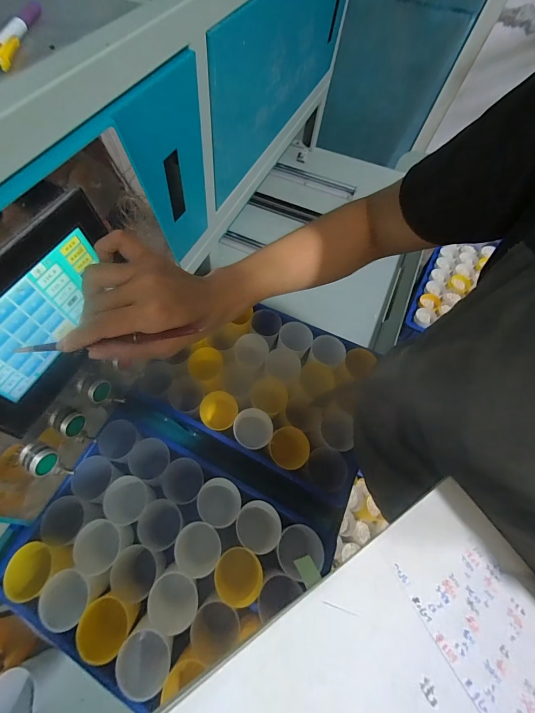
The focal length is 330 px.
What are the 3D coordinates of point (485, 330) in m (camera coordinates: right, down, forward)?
(0.138, -0.022, 0.229)

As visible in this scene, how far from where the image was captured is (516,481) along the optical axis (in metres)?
0.248

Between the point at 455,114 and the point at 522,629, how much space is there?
155.3 cm

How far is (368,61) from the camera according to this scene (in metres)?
1.000

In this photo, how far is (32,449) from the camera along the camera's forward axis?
1.118ft

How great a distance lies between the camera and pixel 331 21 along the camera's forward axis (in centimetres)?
68.7

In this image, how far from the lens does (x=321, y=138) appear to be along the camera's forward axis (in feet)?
3.911

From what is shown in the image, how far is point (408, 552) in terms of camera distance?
23.2 cm

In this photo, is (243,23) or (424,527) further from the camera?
(243,23)

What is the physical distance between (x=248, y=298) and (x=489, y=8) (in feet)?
4.327

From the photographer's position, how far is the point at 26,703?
46.8 centimetres

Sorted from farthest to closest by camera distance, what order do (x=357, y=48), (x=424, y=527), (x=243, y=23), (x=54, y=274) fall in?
(x=357, y=48) → (x=243, y=23) → (x=54, y=274) → (x=424, y=527)

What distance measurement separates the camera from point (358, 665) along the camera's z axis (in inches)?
7.27

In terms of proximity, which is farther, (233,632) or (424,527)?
(233,632)

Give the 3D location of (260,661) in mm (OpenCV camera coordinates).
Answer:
(-6, 129, 165)

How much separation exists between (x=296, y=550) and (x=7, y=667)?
0.411m

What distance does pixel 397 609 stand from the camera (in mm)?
209

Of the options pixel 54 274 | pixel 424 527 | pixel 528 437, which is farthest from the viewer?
pixel 54 274

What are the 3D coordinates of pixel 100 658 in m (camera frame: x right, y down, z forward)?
(-0.210, 0.358, 0.439)

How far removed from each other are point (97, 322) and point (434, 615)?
10.85 inches

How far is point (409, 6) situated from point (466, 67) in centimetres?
27.8

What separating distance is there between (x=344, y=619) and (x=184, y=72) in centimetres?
51.6
